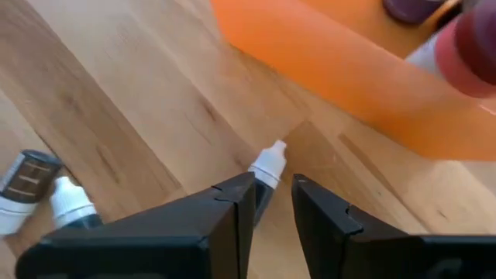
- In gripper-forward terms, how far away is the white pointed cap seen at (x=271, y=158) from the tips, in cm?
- The white pointed cap seen at (x=271, y=158) is 2.3 centimetres ahead.
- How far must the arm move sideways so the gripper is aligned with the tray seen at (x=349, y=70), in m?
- 0.034 metres to the right to line up with the tray seen at (x=349, y=70).
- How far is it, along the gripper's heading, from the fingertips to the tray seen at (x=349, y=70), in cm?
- Approx. 2.3 centimetres.
